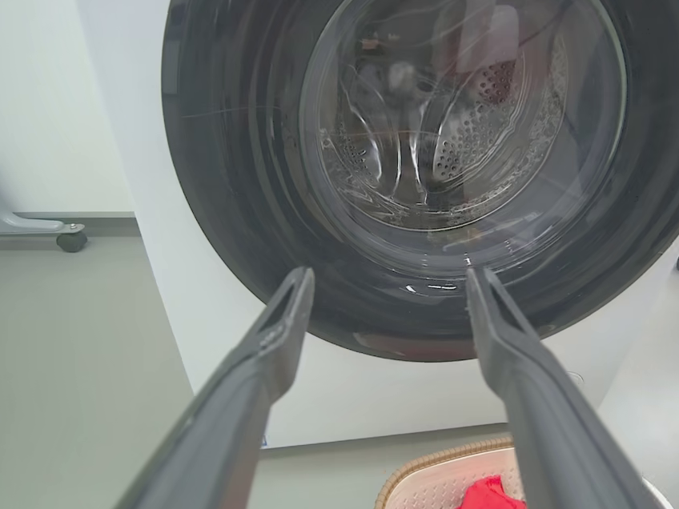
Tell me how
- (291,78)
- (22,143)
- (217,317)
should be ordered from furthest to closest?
1. (22,143)
2. (217,317)
3. (291,78)

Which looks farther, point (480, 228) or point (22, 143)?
point (22, 143)

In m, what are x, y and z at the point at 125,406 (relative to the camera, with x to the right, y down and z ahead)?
(-0.319, 0.228, 0.612)

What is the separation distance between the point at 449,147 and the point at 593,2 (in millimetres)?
171

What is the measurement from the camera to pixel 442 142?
1.329ft

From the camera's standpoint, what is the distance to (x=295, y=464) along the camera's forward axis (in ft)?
1.82

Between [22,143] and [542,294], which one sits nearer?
[542,294]

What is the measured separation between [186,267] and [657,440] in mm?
780

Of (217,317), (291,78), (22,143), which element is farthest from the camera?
(22,143)

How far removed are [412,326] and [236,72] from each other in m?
0.31

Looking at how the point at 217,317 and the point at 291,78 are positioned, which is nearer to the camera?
the point at 291,78

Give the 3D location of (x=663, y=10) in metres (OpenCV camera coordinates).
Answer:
(0.255, -0.196, 0.279)

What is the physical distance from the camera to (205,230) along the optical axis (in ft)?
1.24

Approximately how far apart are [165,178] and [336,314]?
216 mm

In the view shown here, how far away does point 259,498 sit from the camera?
511 millimetres

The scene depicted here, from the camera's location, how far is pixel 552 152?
388mm

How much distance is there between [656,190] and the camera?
34.7cm

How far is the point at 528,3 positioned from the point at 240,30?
0.780 feet

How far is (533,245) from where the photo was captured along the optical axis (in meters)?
0.41

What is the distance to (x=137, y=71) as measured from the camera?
1.027 feet

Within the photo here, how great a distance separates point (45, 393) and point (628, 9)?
2.816 ft

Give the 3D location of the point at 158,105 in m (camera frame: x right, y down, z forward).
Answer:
(-0.139, -0.116, 0.324)

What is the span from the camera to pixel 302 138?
0.36 m
